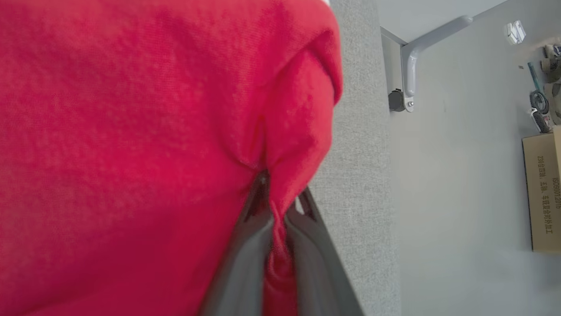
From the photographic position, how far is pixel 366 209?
0.217m

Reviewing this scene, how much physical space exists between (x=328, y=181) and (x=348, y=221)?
0.108 feet

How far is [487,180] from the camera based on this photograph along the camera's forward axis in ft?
3.914

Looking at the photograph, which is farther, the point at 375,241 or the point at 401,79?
the point at 401,79

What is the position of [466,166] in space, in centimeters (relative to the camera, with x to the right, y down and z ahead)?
(69.1, 3.3, 110.0)

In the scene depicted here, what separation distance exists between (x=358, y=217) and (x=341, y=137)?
58 millimetres

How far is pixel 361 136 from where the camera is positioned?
0.744ft

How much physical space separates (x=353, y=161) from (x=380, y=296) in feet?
0.323

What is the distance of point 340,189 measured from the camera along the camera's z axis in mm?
203

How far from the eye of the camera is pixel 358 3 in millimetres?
264

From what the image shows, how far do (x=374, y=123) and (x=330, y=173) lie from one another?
71mm

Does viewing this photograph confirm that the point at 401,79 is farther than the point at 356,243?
Yes

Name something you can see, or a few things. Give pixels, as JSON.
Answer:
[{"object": "red garment", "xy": [97, 119]}]

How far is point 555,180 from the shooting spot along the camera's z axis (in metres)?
1.347

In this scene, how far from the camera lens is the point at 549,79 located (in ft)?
6.593

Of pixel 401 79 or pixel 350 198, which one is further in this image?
pixel 401 79

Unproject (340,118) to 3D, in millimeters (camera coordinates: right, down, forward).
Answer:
(43, -29, 214)

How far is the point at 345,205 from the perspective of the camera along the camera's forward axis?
204 millimetres
